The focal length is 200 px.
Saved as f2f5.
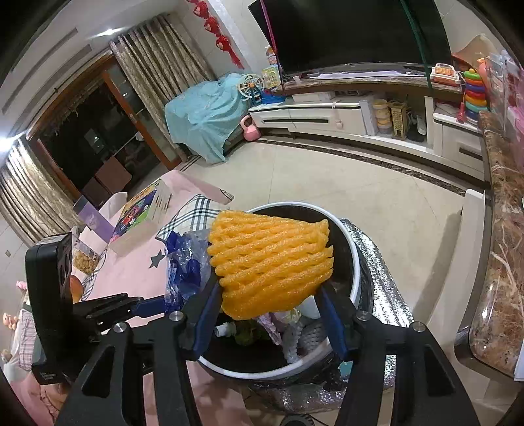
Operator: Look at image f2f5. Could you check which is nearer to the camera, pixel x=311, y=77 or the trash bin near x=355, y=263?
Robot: the trash bin near x=355, y=263
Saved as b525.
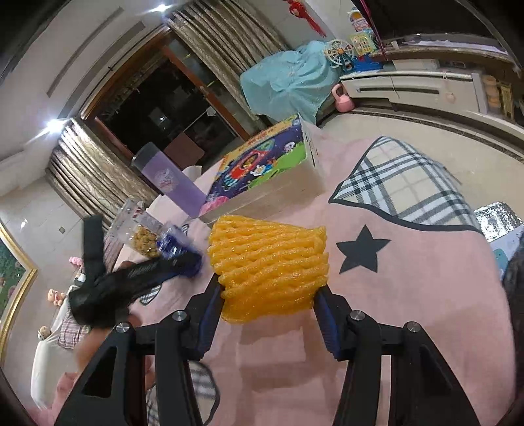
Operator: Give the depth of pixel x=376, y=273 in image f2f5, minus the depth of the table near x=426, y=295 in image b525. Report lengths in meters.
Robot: 0.34 m
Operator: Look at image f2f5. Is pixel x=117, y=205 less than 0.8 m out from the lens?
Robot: no
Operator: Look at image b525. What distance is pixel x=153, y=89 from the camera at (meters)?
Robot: 2.32 m
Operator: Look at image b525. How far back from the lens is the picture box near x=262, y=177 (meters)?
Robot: 0.24 m
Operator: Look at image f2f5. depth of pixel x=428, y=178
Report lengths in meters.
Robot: 0.73 m
